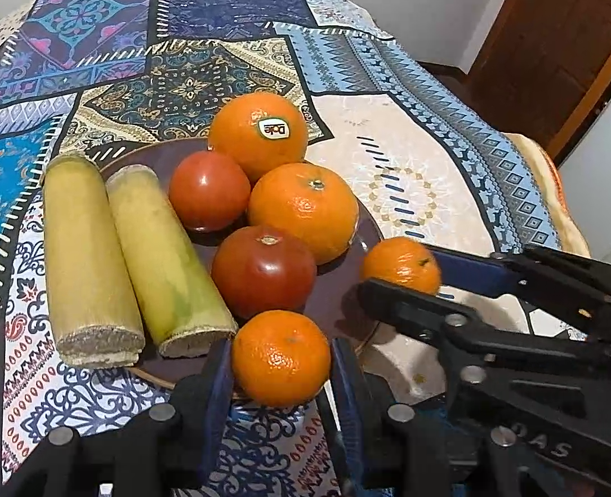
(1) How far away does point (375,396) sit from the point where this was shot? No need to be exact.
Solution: about 0.09 metres
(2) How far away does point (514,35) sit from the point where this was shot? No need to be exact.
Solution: about 1.45 metres
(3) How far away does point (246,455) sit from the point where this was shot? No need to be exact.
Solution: about 0.13 metres
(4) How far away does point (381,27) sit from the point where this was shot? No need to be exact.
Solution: about 1.48 metres
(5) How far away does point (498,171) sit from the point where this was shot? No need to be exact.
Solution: about 0.27 metres
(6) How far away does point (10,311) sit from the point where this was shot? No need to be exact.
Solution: about 0.14 metres
